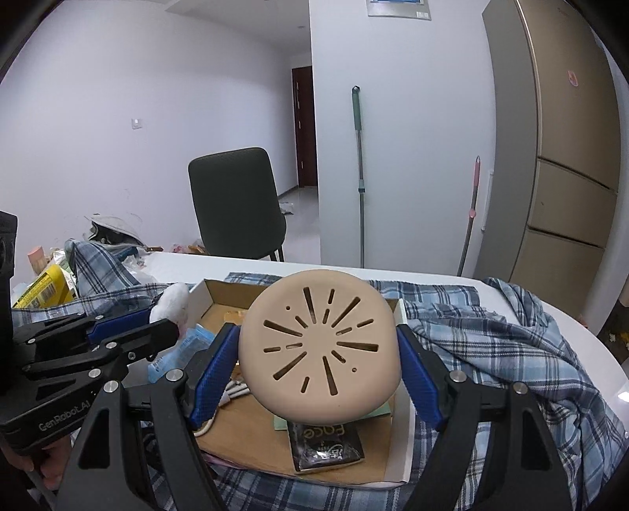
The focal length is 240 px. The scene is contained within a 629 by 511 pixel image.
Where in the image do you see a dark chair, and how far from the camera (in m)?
(236, 204), 0.974 m

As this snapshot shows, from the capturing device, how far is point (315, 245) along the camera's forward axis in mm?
2324

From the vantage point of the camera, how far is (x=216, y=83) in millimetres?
1812

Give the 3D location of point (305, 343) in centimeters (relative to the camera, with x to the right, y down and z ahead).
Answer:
(-0.3, 3.7, 10.8)

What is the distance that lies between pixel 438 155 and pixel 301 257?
1.429m

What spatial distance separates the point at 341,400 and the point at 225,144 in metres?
2.700

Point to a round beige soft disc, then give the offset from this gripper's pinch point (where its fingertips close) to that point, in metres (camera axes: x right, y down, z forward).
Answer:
(320,350), offset (0.002, 0.003, -0.024)

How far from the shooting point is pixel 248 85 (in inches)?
90.31

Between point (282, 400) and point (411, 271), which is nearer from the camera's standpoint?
point (282, 400)

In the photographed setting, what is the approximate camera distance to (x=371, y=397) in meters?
0.087

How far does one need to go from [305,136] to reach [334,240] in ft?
9.863

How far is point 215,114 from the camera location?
6.434 ft

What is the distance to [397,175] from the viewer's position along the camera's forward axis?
1135 millimetres

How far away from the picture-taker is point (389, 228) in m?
1.283

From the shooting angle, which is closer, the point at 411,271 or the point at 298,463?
the point at 298,463

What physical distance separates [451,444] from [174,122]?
7.458 ft

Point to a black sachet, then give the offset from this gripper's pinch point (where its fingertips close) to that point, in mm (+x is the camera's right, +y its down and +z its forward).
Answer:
(324, 440), offset (7, 86, 4)

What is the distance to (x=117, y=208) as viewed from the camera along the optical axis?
4.054ft

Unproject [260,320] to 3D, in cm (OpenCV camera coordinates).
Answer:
(-2.5, 2.8, 11.3)

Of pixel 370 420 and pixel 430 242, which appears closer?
pixel 370 420
